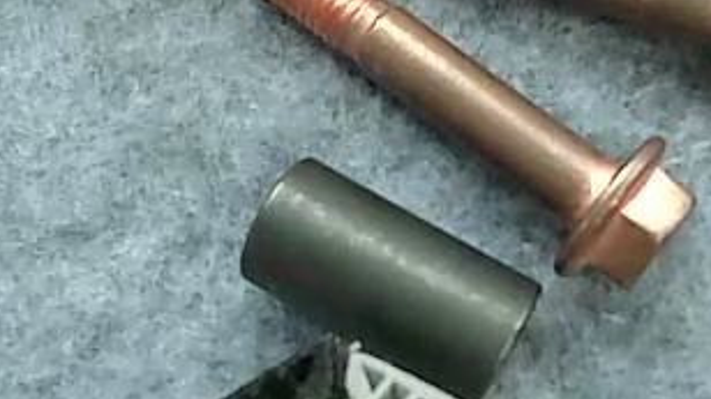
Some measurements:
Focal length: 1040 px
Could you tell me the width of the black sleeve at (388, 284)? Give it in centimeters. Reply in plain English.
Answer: For the black sleeve at (388, 284), the width is 1.7 cm.
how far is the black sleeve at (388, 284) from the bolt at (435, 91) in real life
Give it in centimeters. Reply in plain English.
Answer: The bolt at (435, 91) and the black sleeve at (388, 284) are 2.6 cm apart.
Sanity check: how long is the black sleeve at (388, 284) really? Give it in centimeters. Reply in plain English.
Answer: Lengthwise, the black sleeve at (388, 284) comes in at around 3.4 cm.
